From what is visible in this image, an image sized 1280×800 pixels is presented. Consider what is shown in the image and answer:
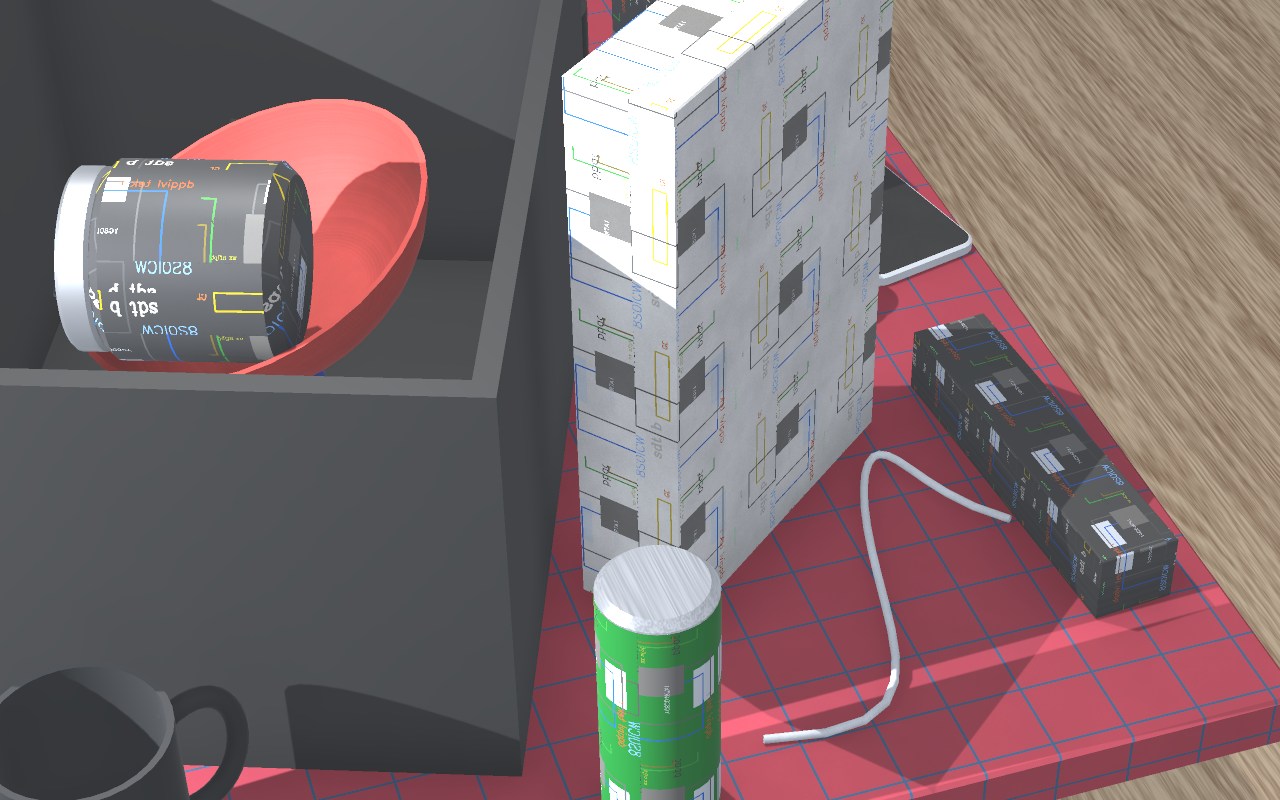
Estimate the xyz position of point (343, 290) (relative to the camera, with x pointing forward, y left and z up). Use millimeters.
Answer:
(1202, 139, 52)

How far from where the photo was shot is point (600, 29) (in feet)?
5.436

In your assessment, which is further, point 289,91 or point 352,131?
point 289,91

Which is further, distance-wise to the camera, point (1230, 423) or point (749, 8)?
point (1230, 423)

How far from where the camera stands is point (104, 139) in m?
1.419

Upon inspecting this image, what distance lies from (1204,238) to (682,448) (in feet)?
4.861

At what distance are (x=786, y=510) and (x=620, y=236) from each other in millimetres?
241

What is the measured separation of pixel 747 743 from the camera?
116.6cm

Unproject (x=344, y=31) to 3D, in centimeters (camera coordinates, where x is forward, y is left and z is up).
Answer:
(136.5, 15.8, 19.7)

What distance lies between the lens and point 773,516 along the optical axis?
1.273m

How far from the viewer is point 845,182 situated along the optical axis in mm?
1207

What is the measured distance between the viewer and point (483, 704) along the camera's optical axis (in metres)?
1.125

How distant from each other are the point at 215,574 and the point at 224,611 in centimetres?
2.2

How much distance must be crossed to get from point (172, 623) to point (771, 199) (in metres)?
0.323

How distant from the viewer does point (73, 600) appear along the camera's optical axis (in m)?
1.100

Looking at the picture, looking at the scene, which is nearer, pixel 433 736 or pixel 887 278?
pixel 433 736

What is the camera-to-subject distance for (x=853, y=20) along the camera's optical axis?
3.783 ft
